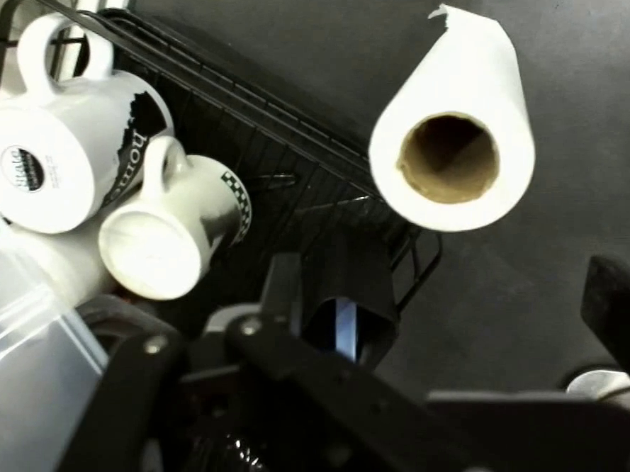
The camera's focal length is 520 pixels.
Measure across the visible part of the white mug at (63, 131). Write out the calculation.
Actual size ~ 12.4 cm
Endpoints: (3, 215), (113, 62)
Size in the image = sqrt((113 - 3)**2 + (215 - 62)**2) = 188 px
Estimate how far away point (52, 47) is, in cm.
30.8
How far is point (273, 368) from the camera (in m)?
0.097
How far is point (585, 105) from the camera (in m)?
0.389
